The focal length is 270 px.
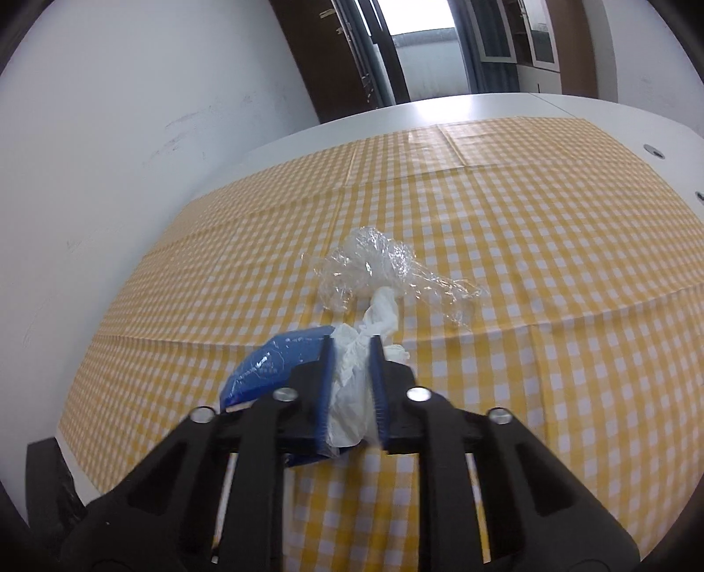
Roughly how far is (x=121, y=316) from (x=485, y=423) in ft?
1.774

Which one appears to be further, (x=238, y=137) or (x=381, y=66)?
(x=381, y=66)

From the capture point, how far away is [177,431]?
5.8 centimetres

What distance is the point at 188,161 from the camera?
2.906 feet

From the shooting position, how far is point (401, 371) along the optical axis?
95mm

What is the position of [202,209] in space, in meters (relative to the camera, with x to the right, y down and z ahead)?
(-0.369, -0.171, 0.581)

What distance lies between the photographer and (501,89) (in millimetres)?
1862

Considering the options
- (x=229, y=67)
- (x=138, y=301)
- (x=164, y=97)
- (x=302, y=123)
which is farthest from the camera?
(x=302, y=123)

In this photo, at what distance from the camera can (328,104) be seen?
2016 mm

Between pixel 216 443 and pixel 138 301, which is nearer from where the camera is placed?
pixel 216 443

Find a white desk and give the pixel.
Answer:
[484, 106]

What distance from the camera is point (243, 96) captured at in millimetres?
1189

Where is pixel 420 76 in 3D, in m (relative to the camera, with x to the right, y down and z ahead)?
(0.732, -2.183, 2.263)

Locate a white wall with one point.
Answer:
[131, 110]

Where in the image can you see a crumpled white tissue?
(356, 373)

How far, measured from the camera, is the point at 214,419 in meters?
0.066

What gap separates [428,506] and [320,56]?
250.8cm

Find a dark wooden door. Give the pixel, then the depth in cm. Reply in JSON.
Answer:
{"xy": [347, 49], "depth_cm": 160.3}

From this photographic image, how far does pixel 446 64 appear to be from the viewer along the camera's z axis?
6.773ft

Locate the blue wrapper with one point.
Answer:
(272, 364)

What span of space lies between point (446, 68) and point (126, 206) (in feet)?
9.909

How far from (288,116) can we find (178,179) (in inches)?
45.78
